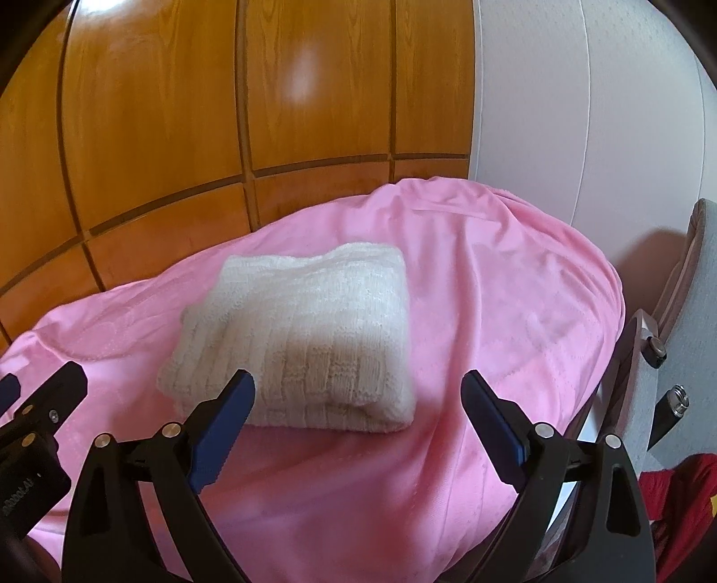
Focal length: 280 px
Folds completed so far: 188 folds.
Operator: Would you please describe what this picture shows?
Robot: A robot's grippers reach toward a folded, cream-coloured knitted item resting on pink fabric, with wooden panels and a pale padded-looking wall behind.
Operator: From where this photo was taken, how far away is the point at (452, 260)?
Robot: 19.3 inches
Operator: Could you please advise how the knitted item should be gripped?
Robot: Pinch a thick fold of it gently and lift slowly, so the knit does not snag or stretch.
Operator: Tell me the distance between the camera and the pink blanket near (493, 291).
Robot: 16.4 inches
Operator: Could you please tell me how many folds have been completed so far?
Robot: So far, 188 folds have been completed.
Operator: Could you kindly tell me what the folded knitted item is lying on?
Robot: It is lying on the pink fabric.
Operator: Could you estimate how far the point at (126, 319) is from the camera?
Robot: 13.1 inches
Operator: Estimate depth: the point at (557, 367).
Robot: 11.3 inches
